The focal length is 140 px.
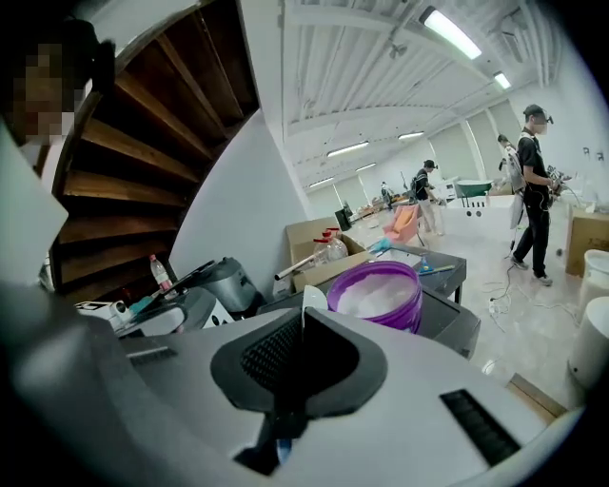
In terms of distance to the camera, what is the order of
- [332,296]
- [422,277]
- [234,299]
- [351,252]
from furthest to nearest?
[351,252], [234,299], [422,277], [332,296]

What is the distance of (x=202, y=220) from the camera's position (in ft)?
4.381

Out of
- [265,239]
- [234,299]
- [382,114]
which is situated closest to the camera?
[234,299]

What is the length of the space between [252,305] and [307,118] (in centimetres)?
264.2

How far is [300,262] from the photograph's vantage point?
95.1cm

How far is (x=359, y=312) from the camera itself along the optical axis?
0.232 m

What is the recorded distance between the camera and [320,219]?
1562mm

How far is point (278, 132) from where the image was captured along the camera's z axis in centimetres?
167.4

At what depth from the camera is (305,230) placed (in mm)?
1483

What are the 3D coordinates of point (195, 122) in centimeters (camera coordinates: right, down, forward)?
(-87.8, -93.9, 79.0)

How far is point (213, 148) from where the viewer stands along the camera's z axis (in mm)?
1202

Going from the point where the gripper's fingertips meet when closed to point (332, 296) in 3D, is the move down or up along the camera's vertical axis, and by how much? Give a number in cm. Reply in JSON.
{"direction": "down", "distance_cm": 6.2}

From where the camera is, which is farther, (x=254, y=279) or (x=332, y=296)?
(x=254, y=279)

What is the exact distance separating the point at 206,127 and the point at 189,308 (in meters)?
1.399

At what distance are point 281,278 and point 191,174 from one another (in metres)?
1.332

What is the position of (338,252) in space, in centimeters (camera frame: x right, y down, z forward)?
(22.0, 8.9, 93.2)

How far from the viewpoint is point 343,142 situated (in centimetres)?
321.8

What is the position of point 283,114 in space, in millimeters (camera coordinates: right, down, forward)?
(-251, -1432, 1338)

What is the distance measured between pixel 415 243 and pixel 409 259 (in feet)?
6.753

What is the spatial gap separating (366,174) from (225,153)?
17.122 ft

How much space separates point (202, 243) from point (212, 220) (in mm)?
293

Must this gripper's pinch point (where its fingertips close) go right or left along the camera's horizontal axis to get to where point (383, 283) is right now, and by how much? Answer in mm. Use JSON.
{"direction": "right", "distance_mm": 167}

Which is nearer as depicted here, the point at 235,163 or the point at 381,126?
the point at 235,163

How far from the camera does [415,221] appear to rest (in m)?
2.393

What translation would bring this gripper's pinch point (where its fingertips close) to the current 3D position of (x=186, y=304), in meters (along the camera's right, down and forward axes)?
(-0.423, 0.188, 0.304)

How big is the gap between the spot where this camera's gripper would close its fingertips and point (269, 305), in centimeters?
60.4
